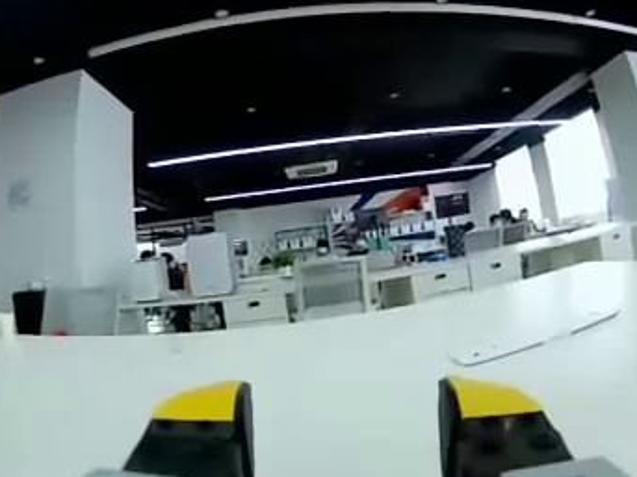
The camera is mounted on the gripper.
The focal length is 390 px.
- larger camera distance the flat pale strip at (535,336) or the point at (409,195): the point at (409,195)
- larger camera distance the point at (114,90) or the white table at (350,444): the point at (114,90)
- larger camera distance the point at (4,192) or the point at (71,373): the point at (4,192)
